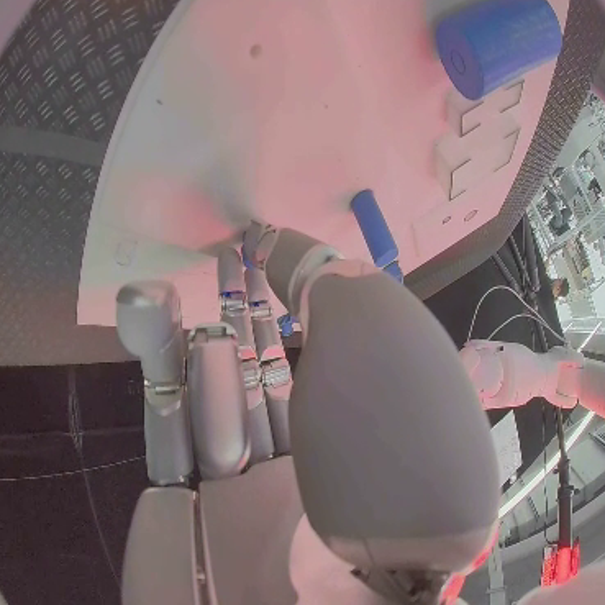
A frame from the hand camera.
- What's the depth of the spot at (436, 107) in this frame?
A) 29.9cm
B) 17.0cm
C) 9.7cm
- C) 9.7cm
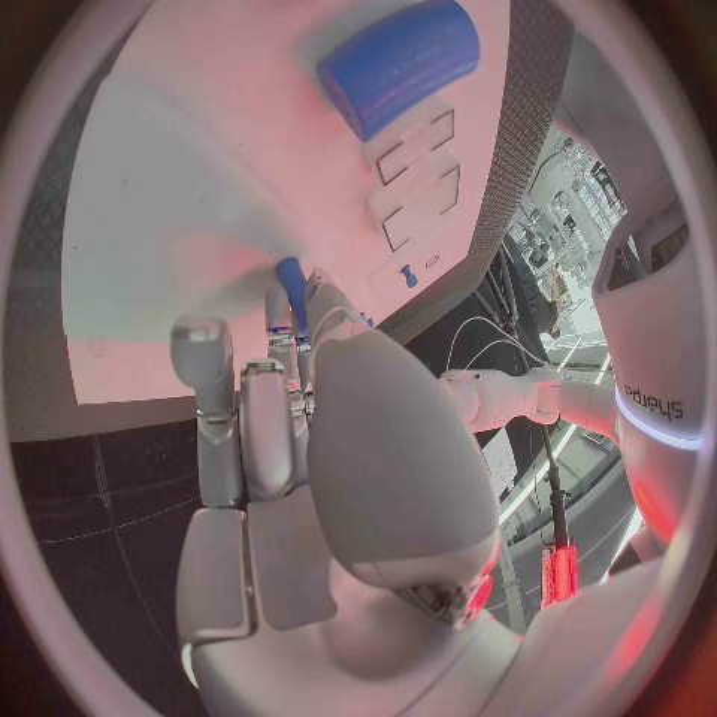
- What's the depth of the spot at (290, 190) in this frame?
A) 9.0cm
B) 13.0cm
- A) 9.0cm
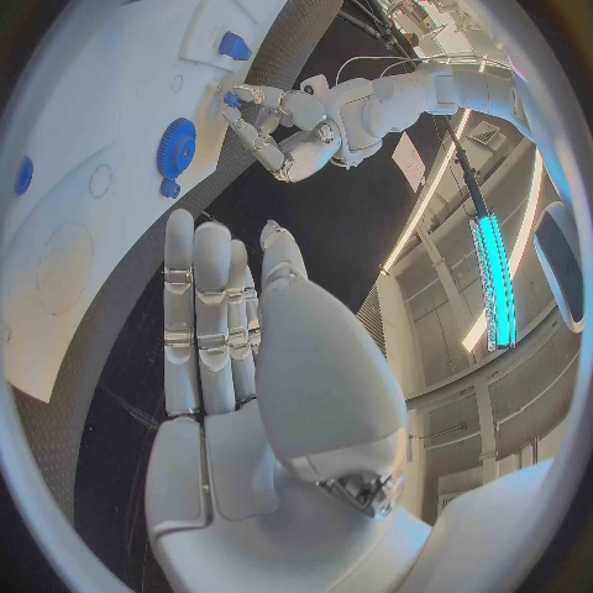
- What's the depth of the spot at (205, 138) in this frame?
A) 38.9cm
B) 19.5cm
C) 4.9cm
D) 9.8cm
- B) 19.5cm
